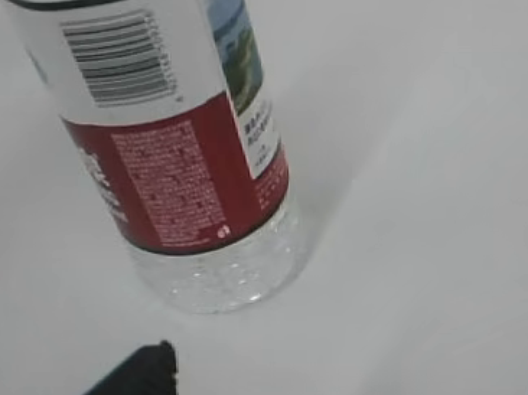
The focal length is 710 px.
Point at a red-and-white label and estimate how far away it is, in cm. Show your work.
Location: (155, 78)
Edge pixels: (72, 136), (262, 82)
Apparent span = √((262 − 72)² + (136 − 82)²) = 198 px
True span ≈ 5.6 cm
Distance from the camera = focal length × true span / apparent span = 710 × 5.6 / 198 = 20.1 cm
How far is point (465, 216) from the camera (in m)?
0.273
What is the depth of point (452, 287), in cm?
24.9
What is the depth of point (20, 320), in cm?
26.4
